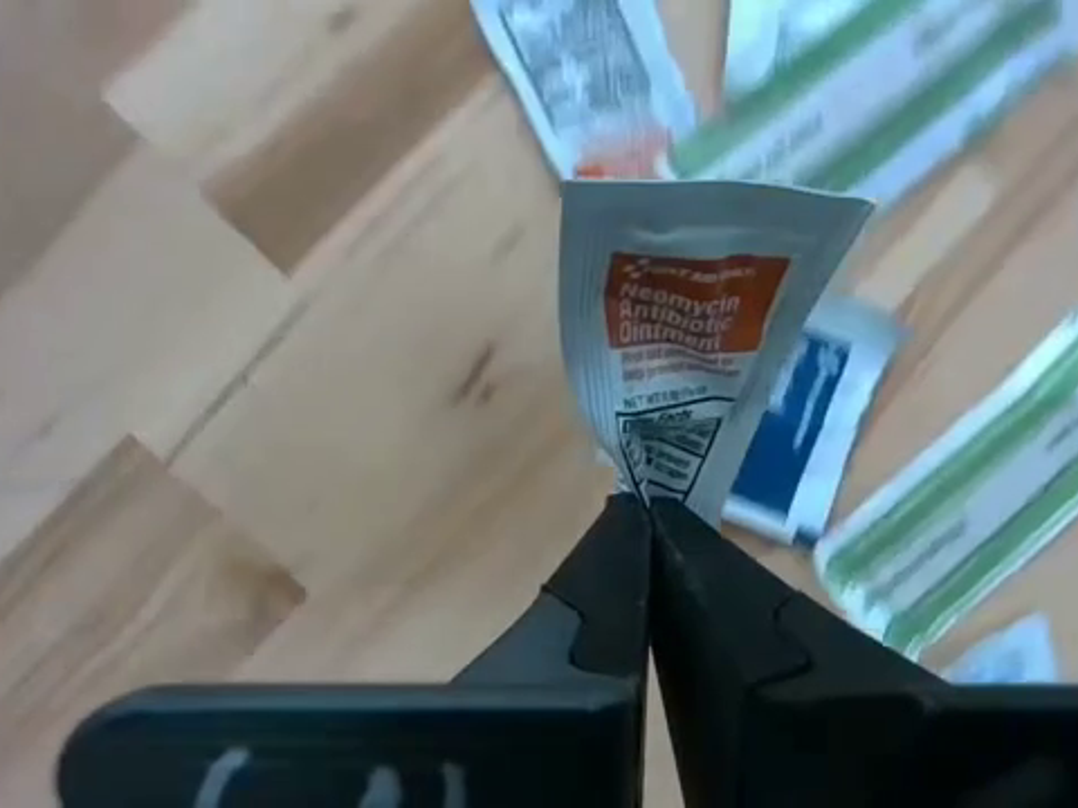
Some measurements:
Input: need width of the orange label seen at (695, 304)
Output: 1.3 cm
Input: Which has the larger distance to the camera, the dark-blue label seen at (773, 463) or the orange label seen at (695, 304)?
Output: The dark-blue label
Input: The orange label seen at (695, 304) — how long is it?
Output: 2.4 cm
